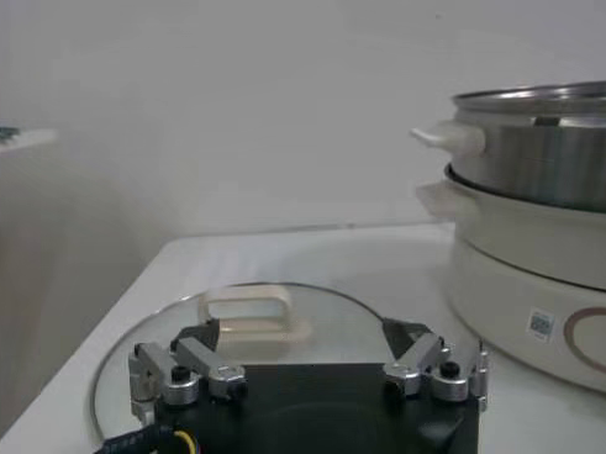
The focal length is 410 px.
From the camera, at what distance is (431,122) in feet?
2.161

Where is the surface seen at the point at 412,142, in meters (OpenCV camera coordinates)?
(0.177, -0.137, 0.669)

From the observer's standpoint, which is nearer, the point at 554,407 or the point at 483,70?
the point at 554,407

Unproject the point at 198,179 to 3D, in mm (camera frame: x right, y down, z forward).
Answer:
(-179, -81, 682)

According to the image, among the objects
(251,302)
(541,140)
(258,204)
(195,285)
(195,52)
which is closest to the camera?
(541,140)

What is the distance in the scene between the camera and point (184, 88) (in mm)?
633

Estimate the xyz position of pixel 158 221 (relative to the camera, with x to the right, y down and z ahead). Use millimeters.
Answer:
(-256, -10, 705)

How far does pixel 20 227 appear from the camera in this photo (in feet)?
2.304

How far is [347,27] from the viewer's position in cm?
60.9

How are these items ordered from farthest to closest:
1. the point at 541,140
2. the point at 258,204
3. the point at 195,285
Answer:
the point at 258,204 > the point at 195,285 > the point at 541,140

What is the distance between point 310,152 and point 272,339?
382 millimetres

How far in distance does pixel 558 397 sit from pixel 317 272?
0.991 feet

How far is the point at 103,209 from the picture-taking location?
695 mm

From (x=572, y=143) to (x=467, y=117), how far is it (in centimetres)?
9.3

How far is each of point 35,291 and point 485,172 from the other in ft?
2.614

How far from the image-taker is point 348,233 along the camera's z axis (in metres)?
0.689

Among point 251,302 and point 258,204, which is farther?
point 258,204

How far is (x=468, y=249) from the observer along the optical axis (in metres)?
0.379

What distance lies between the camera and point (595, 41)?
2.045 feet

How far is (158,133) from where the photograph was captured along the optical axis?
2.151 feet

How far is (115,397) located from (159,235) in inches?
16.21

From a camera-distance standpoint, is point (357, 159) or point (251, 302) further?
point (357, 159)

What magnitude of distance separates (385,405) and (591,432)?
23.3 centimetres
